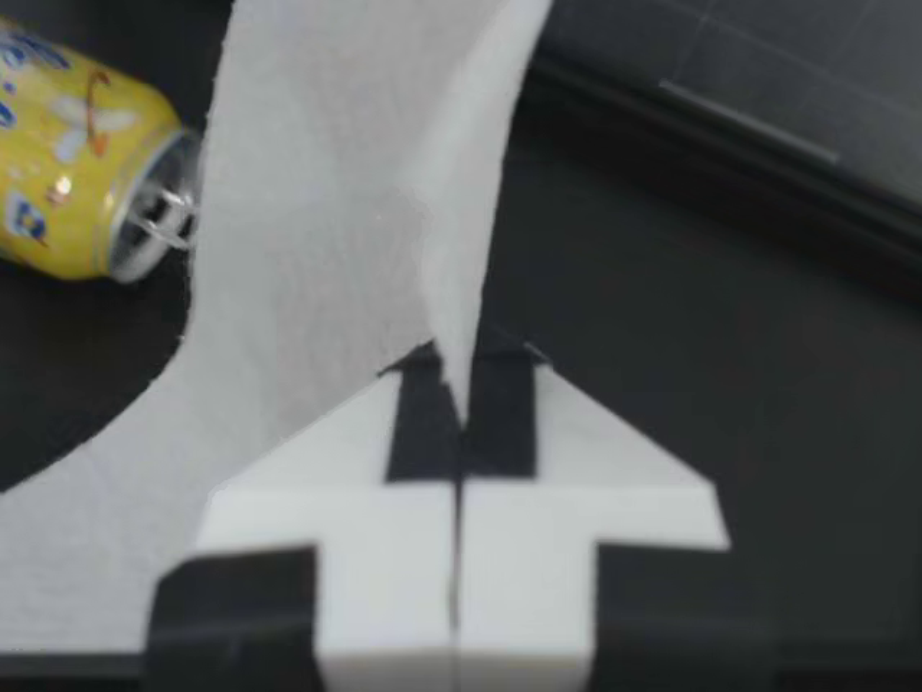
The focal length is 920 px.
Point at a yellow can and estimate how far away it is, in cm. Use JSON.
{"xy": [78, 173], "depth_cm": 27.1}
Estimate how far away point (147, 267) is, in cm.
29.7
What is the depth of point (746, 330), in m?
0.368
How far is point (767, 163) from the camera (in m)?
0.420
